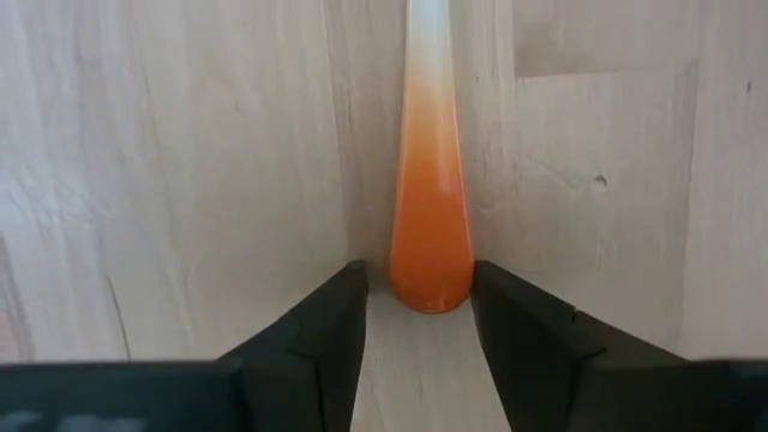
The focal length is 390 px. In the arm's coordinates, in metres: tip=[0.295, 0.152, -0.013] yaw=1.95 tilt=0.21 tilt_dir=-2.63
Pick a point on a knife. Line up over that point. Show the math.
Knife: at (429, 228)
Where the gripper would land: (418, 282)
Offset right in the picture ≈ 0.002 m
Offset up in the picture ≈ 0.016 m
Picture right, in the arm's axes = (cos(yaw), sin(yaw)) = (cos(1.95), sin(1.95)) = (-0.370, 0.929)
Picture up, in the arm's axes = (-sin(yaw), cos(yaw)) = (-0.929, -0.370)
Move = offset right × picture right + offset up × picture up = 0.002 × (-0.370, 0.929) + 0.016 × (-0.929, -0.370) = (-0.016, -0.004) m
New position = tip + move = (0.295, 0.152) + (-0.016, -0.004) = (0.279, 0.148) m
Length of the move = √((-0.016)² + (-0.004)²) = 0.016 m
Lined up before moving (within 0.02 m)? 0.016 < 0.02, so yes
